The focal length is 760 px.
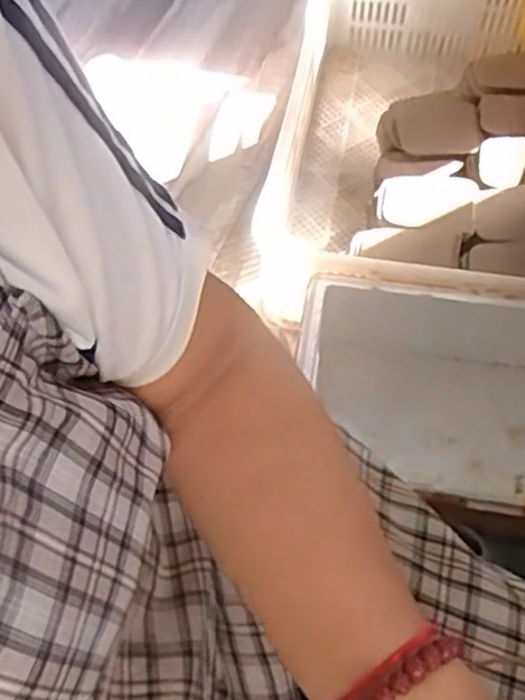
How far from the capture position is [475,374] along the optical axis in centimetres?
105.1

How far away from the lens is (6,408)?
0.700 ft

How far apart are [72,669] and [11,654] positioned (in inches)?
1.50

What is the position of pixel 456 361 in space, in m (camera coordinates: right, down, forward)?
(0.270, 0.015, 1.055)

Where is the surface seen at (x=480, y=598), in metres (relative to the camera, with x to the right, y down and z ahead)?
(0.125, 0.141, 0.437)

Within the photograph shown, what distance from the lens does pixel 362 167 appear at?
1274 millimetres

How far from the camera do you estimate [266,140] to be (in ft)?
4.216

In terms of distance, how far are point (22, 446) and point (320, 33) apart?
1.167m

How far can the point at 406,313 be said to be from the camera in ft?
3.508

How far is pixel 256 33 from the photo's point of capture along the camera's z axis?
1.554m

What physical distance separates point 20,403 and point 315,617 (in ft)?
0.494

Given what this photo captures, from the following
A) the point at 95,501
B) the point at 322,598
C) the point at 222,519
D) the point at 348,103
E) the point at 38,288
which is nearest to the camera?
the point at 38,288

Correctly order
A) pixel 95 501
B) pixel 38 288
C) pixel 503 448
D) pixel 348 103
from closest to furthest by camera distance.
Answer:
pixel 38 288
pixel 95 501
pixel 503 448
pixel 348 103

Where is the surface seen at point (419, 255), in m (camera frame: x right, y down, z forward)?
(0.211, -0.127, 1.013)

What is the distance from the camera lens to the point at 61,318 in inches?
9.41

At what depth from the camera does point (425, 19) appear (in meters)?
1.396

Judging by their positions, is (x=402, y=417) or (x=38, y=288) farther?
(x=402, y=417)

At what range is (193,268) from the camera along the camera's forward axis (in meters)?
0.303

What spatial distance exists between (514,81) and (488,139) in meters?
0.207

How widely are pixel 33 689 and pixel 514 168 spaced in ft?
3.547

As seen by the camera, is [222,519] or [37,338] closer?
[37,338]

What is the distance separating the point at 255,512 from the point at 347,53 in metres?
1.324

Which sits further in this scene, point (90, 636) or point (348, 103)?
point (348, 103)
